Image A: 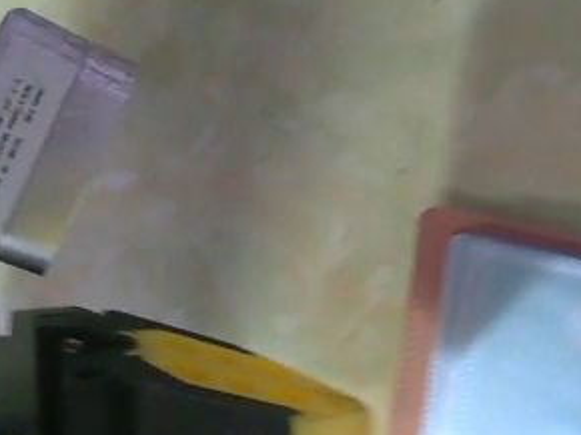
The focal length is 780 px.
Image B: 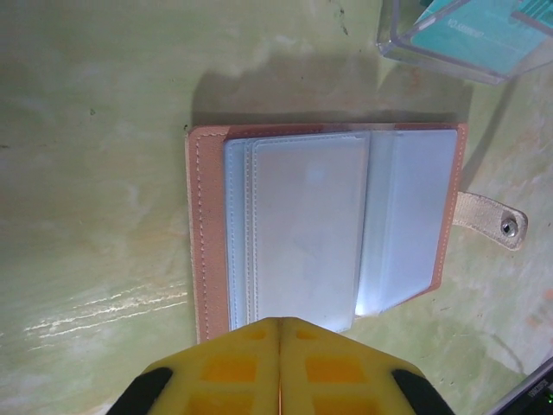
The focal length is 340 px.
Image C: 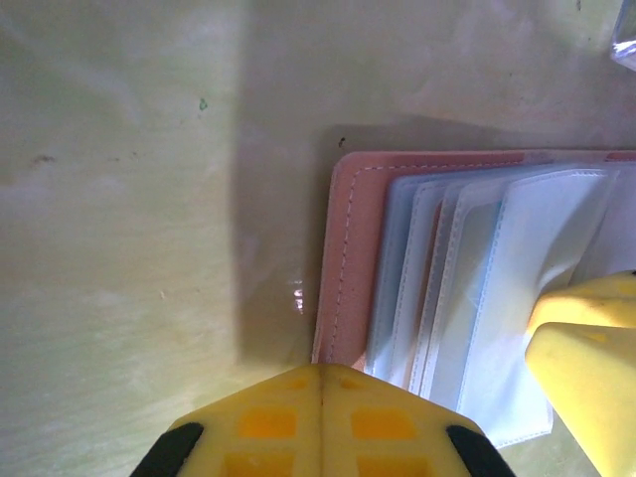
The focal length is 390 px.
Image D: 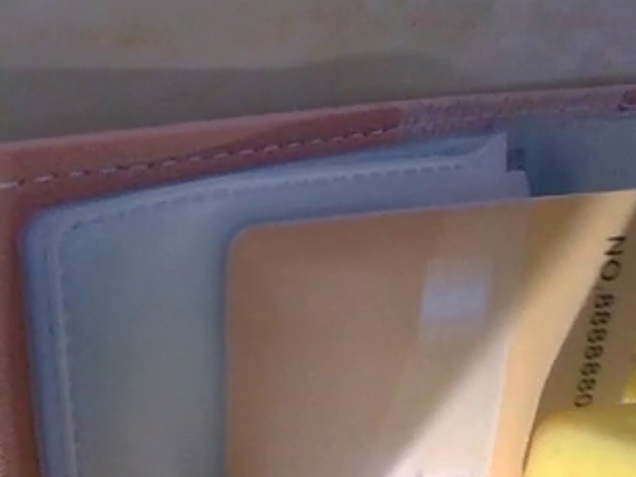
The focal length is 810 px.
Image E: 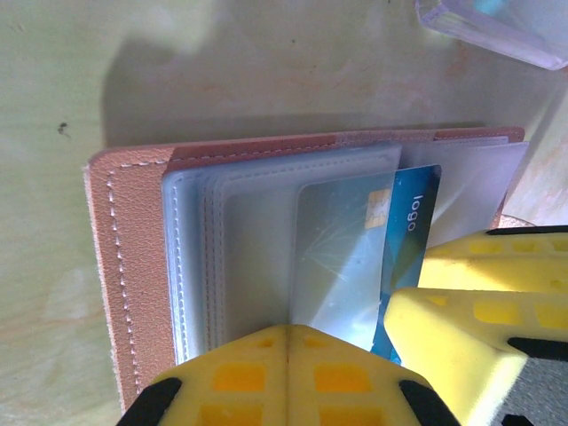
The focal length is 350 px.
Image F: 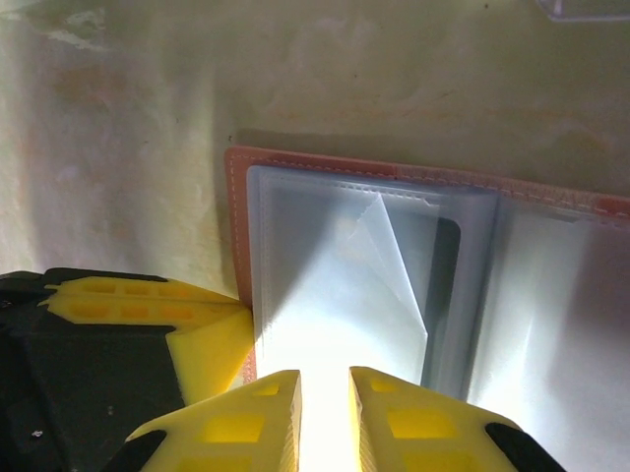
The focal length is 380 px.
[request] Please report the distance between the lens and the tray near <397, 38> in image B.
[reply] Roughly 0.150 m from the viewpoint.
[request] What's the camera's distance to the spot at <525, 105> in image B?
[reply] About 0.231 m from the camera.
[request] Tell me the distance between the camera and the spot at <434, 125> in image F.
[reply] That's 0.091 m.
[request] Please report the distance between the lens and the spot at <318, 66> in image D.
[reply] It's roughly 0.089 m from the lens.
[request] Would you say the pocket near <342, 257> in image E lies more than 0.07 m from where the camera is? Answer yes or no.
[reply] yes
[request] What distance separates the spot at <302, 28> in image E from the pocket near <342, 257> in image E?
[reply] Roughly 0.058 m.
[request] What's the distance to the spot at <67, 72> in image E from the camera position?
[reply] Depth: 0.058 m.
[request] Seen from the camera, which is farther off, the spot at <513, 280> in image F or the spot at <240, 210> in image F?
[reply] The more distant is the spot at <240, 210> in image F.
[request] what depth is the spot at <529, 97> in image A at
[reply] It's 0.189 m away.
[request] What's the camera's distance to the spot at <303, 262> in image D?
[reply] Its depth is about 0.080 m.
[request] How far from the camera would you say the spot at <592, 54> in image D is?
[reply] Maybe 0.119 m.
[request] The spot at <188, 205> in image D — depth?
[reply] That's 0.072 m.
